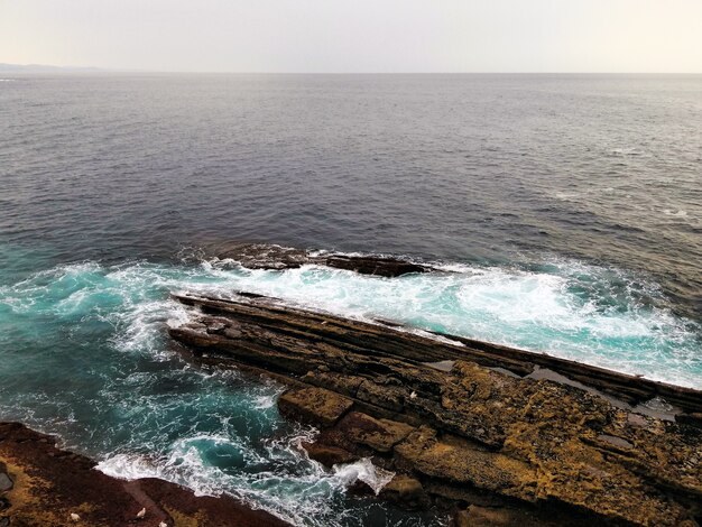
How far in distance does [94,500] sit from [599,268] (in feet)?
154

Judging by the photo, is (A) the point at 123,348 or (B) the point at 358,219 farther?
(B) the point at 358,219

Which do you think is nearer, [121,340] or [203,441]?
[203,441]

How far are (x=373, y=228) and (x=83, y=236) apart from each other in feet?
117

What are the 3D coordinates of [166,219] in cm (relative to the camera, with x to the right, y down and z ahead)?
(-2461, -591, 5909)

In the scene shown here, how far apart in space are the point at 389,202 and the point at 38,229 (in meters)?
46.4

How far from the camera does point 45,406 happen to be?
29.9 m

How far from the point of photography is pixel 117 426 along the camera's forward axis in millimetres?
28312

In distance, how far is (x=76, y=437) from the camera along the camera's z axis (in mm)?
27422

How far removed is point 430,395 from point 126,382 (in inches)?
849

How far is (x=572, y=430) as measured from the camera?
987 inches

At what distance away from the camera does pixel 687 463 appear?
74.6 feet

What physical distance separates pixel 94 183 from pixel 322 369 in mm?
60130

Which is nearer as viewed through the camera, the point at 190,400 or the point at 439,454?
the point at 439,454

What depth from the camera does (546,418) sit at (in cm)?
2581

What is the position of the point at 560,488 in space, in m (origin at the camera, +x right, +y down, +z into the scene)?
(10.32, 11.10, 21.86)

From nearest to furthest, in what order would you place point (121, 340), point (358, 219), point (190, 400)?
point (190, 400), point (121, 340), point (358, 219)

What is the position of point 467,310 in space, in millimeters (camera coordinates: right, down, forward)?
(10278, 4121, 39219)

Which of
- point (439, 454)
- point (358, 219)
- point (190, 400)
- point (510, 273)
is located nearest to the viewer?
point (439, 454)

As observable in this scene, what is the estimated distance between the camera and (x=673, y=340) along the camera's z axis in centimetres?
3509

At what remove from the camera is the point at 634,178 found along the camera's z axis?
247 ft

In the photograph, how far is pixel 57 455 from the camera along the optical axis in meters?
25.8

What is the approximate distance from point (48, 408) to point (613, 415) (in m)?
36.0
